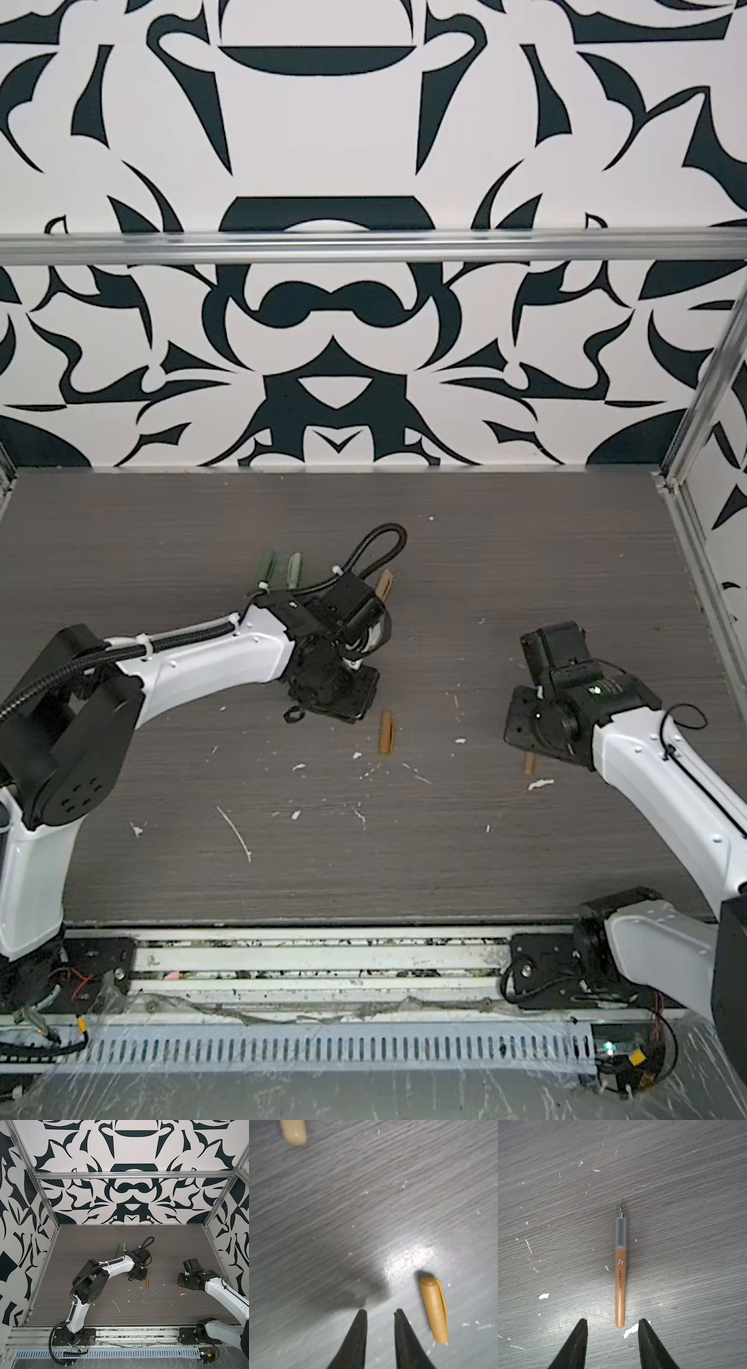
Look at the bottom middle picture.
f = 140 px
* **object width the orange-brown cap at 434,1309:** 1.7 centimeters.
